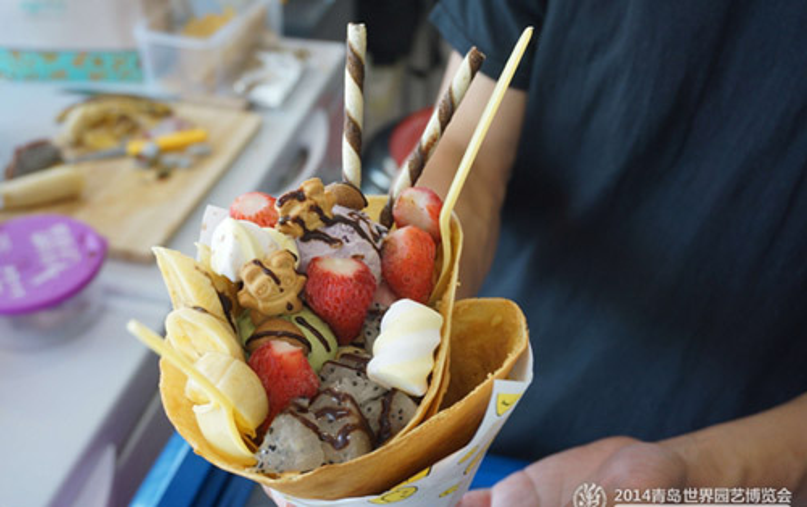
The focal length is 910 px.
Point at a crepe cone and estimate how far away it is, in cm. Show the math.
Position in the image: (412, 448)
Edge pixels: (228, 470), (525, 347)
Apparent size = √((525 − 228)² + (470 − 347)²) = 321 px
Actual size ≈ 14.5 cm
Distance = focal length × actual size / apparent size = 910 × 14.5 / 321 = 41.1 cm
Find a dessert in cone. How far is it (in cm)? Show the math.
Position in the image: (436, 391)
Edge pixels: (188, 439), (530, 33)
Apparent size = √((530 − 188)² + (439 − 33)²) = 531 px
Actual size ≈ 23.3 cm
Distance = focal length × actual size / apparent size = 910 × 23.3 / 531 = 39.9 cm
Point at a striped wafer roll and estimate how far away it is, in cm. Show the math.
Position in the image: (433, 131)
Edge pixels: (381, 222), (478, 50)
Apparent size = √((478 − 381)² + (222 − 50)²) = 197 px
Actual size ≈ 9.3 cm
Distance = focal length × actual size / apparent size = 910 × 9.3 / 197 = 43.0 cm
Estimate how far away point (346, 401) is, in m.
0.387
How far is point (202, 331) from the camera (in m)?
0.379
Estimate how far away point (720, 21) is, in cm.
51.4
